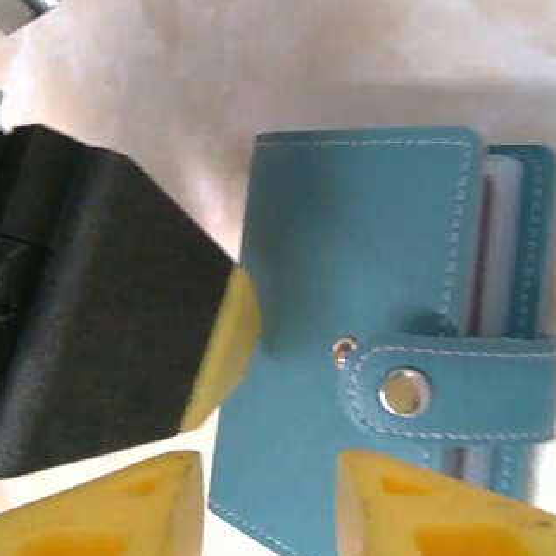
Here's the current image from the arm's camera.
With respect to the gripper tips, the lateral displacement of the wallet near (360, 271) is 0.8 inches to the right.
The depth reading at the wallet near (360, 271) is 6.1 inches.
